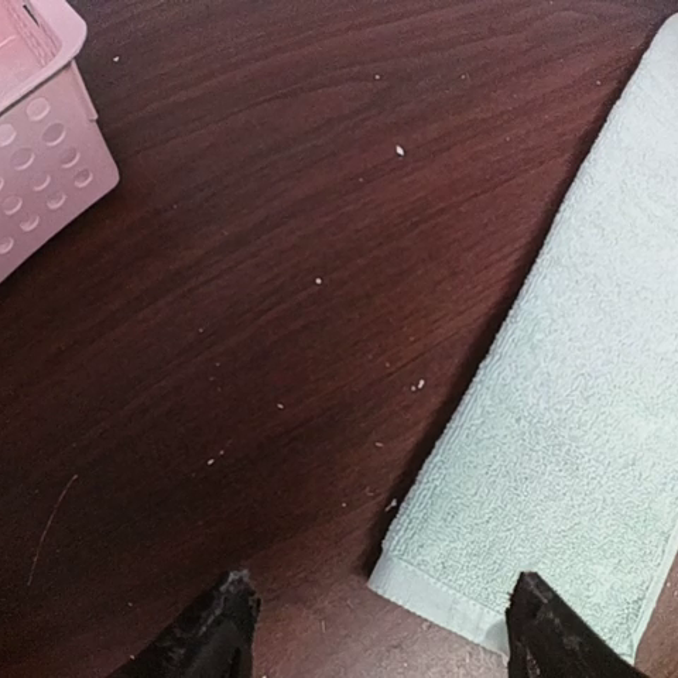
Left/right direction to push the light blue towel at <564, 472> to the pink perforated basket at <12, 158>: left.
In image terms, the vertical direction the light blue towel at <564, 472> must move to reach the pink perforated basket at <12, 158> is up.
